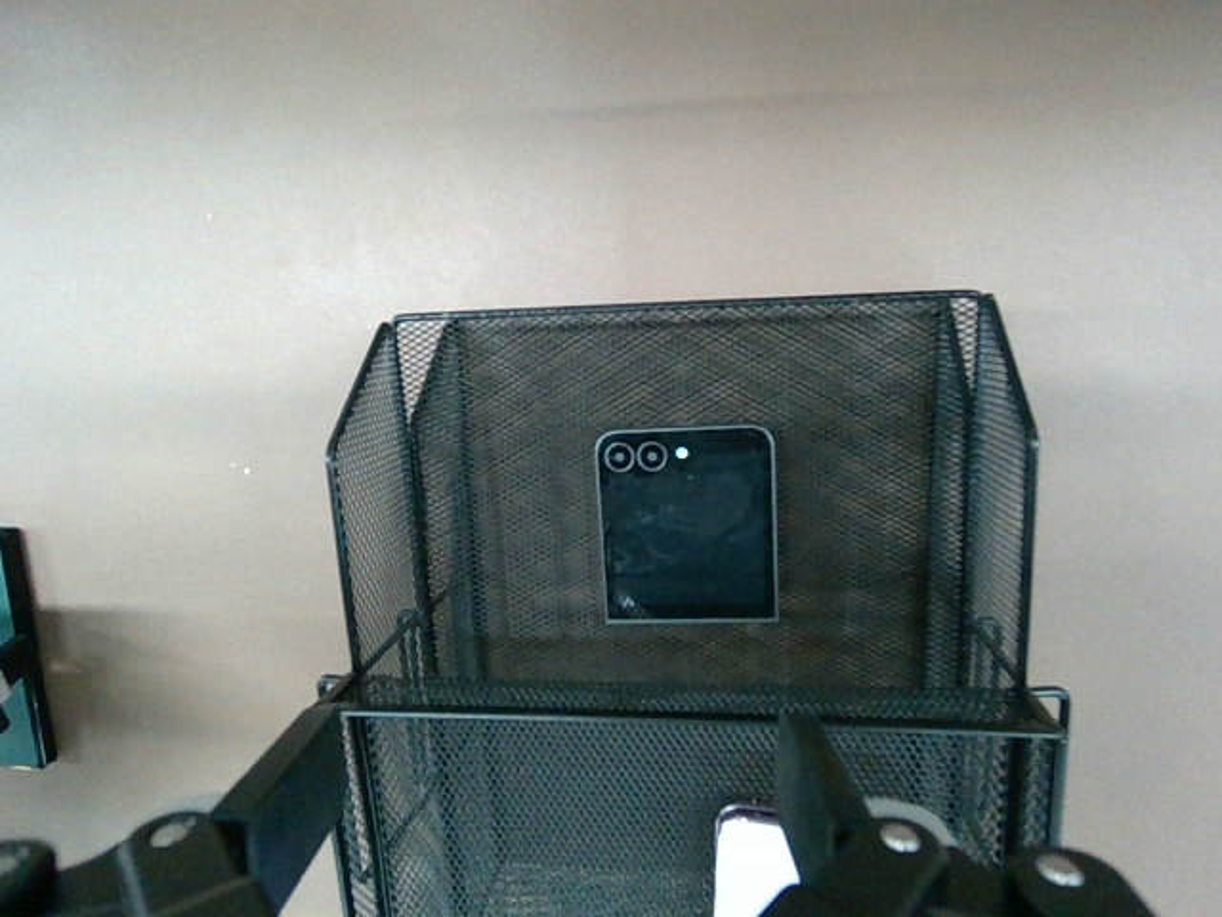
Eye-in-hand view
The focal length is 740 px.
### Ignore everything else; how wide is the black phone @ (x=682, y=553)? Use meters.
0.071 m

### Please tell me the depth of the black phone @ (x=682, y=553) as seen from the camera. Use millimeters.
302 mm

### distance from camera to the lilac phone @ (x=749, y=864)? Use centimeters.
25.8 cm

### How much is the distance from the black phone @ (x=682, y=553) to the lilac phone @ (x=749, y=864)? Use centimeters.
11.5 cm

